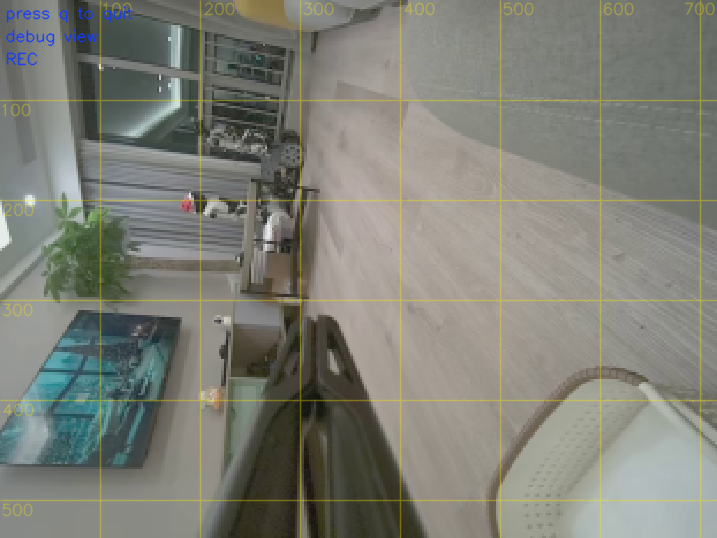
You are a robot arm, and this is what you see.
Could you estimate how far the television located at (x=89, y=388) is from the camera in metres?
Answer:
2.03 metres
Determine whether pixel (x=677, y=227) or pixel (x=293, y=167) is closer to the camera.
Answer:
Pixel (x=677, y=227)
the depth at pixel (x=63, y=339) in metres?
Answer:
2.26 metres
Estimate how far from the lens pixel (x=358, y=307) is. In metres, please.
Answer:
1.55 metres
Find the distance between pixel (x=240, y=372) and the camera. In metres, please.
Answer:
2.45 metres
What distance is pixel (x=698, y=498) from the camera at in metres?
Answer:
0.38 metres
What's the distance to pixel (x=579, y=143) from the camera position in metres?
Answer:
0.29 metres
